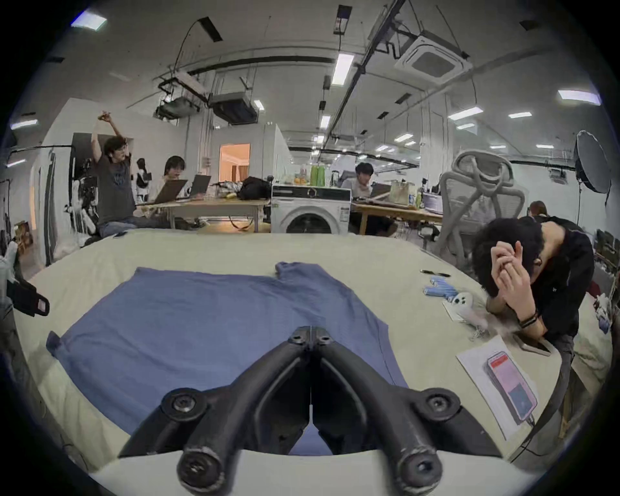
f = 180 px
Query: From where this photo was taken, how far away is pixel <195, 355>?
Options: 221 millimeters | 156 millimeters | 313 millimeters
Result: 221 millimeters
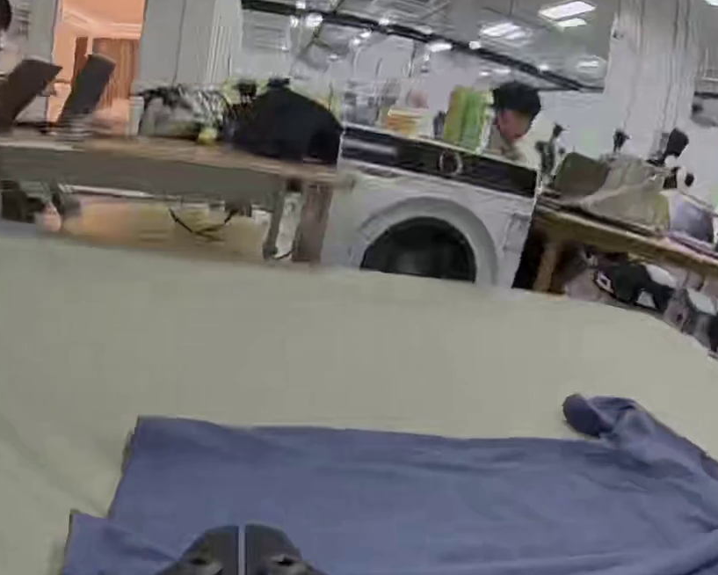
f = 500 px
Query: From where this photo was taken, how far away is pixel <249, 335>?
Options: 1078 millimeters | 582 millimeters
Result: 582 millimeters
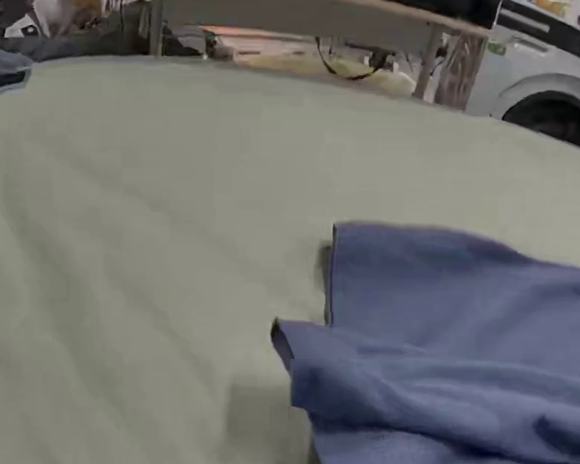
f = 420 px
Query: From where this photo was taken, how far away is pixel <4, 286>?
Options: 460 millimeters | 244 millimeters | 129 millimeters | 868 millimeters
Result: 244 millimeters
